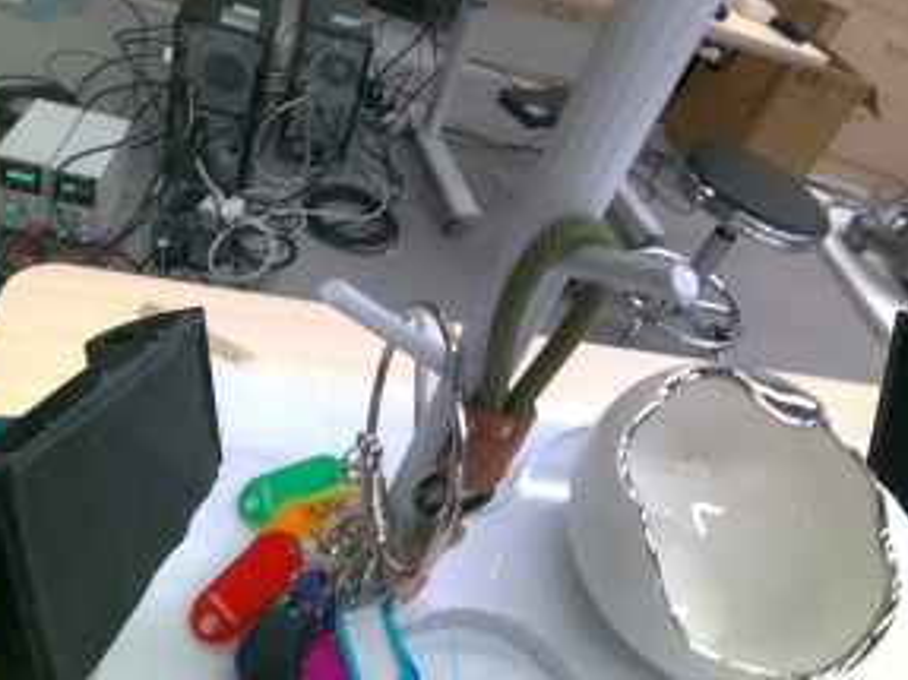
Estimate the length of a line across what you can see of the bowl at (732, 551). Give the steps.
Real size ≈ 13.6 cm
Opposite edges: (571, 528), (884, 517)
Apparent size = sqrt((884 - 571)^2 + (528 - 517)^2) = 313 px
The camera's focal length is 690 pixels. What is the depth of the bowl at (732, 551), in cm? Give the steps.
Depth = focal length * real size / apparent size = 690 * 13.6 / 313 = 30.0 cm
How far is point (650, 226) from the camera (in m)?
1.871
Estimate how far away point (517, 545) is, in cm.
31.5
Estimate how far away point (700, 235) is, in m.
2.061
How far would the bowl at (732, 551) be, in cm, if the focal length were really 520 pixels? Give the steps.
Depth = focal length * real size / apparent size = 520 * 13.6 / 313 = 22.6 cm
